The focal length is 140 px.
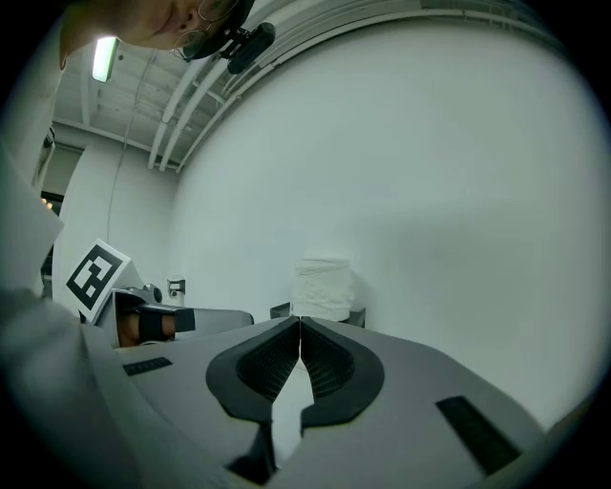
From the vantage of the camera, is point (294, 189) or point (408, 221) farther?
point (294, 189)

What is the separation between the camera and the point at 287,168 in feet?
1.332

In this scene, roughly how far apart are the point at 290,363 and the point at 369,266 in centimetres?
22.0

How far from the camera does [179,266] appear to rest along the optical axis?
903 mm

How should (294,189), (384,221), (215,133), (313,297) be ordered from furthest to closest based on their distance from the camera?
(215,133)
(294,189)
(384,221)
(313,297)

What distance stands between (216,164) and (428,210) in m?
1.034

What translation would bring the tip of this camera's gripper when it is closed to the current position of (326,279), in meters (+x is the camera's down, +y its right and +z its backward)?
(0.000, 0.039, -0.106)

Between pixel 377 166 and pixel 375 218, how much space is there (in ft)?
0.386

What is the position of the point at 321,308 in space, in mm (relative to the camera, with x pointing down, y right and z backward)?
(96, 25, -204)

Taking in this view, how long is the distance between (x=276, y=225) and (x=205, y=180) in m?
0.793

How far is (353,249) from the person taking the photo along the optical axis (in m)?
0.279

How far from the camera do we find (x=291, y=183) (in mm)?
388

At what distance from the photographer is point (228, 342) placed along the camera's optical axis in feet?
0.209

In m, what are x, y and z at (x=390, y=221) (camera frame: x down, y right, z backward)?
(-0.044, 0.163, -0.247)

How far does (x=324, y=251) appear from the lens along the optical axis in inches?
12.27

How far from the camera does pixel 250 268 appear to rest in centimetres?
42.8

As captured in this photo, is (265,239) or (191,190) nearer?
(265,239)

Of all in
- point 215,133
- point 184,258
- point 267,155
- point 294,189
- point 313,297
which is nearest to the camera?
point 313,297

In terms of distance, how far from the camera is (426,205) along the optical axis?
0.699ft

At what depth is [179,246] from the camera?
3.133 feet

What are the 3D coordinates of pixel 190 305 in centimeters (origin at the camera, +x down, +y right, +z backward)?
(36.7, -69.2, -70.1)

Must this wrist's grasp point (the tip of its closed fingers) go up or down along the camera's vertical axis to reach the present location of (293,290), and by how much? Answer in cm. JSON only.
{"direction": "down", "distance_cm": 2.6}

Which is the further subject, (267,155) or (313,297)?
(267,155)

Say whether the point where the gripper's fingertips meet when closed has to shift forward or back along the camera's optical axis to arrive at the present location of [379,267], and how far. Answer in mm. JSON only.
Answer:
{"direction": "forward", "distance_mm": 142}

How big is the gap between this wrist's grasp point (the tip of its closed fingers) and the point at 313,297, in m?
0.108

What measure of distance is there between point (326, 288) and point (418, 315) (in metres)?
0.175

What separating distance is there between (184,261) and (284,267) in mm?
902
